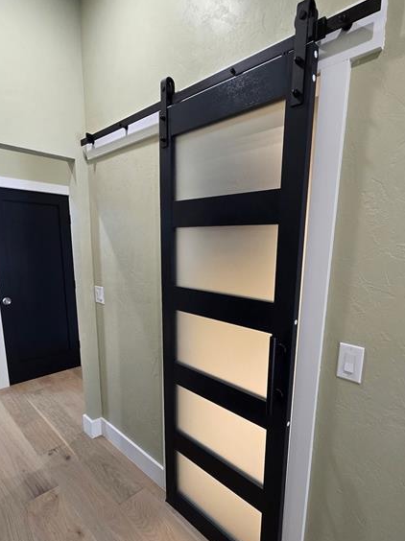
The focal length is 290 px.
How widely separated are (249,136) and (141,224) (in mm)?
837

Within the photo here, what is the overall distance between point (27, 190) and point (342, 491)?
3.75 meters

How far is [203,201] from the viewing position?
1.32 m

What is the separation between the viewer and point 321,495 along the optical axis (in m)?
0.99

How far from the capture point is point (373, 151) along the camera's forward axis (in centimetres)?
89

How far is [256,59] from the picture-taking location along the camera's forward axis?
1.13 meters

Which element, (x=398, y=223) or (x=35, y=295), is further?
(x=35, y=295)

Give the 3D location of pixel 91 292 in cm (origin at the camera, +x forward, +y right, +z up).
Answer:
(224, -83, -19)

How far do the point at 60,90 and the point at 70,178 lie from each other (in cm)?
53

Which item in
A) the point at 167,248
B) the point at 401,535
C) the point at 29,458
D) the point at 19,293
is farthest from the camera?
the point at 19,293

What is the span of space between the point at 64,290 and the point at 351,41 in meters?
3.62

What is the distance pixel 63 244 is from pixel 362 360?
3.58 meters

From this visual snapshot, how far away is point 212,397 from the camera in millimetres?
1313

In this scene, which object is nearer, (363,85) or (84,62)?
(363,85)

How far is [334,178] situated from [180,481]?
174 centimetres

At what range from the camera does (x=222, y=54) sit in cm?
130

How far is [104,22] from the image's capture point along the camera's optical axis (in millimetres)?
1933

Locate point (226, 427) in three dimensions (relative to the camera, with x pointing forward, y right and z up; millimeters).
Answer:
(1299, 117, -765)

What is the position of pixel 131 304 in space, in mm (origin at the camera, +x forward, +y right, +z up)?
(1887, -451, -239)

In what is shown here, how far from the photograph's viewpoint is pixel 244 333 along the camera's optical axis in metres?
1.20

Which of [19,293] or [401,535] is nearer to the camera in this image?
[401,535]

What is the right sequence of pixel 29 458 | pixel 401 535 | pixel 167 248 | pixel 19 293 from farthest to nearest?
pixel 19 293 > pixel 29 458 > pixel 167 248 > pixel 401 535

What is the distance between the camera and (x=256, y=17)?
1.17 meters
